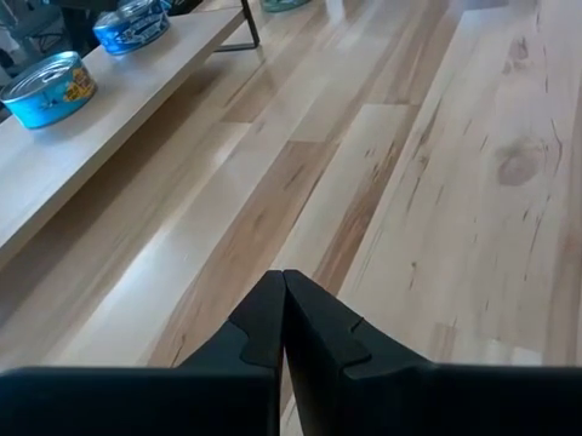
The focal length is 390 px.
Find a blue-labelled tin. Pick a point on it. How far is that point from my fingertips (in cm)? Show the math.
Where the fingertips would meet: at (286, 290), depth ≈ 11.0 cm
Blue-labelled tin: at (44, 96), depth ≈ 35.4 cm
Forward = object depth - fingertip depth = 35.4 - 11.0 = 24.4 cm
Right of the fingertips ≈ -19.6 cm
Down from the fingertips ≈ -13.3 cm
Distance = √(forward² + right² + down²) = √(24.4² + (-19.6)² + (-13.3)²) = 34.0 cm
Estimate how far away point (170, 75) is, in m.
0.358
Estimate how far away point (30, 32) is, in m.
3.353
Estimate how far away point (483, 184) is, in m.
0.221
